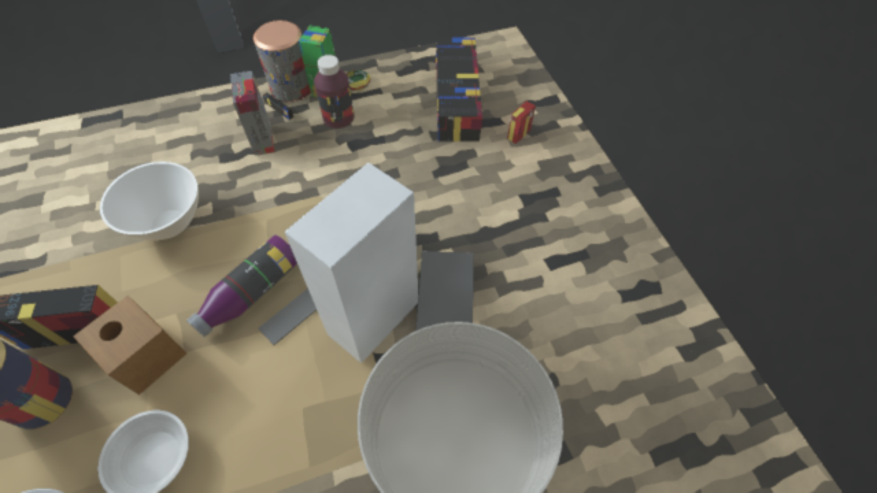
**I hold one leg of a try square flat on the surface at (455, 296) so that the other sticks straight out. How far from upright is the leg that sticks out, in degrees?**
0 degrees

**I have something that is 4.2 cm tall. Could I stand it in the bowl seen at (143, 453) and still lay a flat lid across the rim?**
No

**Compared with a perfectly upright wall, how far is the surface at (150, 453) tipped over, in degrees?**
90 degrees

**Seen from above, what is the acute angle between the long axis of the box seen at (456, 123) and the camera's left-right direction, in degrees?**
89 degrees

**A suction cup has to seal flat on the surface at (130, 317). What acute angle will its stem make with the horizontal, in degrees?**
90 degrees

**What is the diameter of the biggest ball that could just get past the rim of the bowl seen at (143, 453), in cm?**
8.4 cm

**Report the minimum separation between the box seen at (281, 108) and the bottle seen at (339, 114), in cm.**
4.8 cm

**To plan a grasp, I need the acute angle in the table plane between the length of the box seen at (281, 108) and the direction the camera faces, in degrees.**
50 degrees

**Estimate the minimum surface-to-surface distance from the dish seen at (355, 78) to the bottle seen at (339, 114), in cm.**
3.6 cm

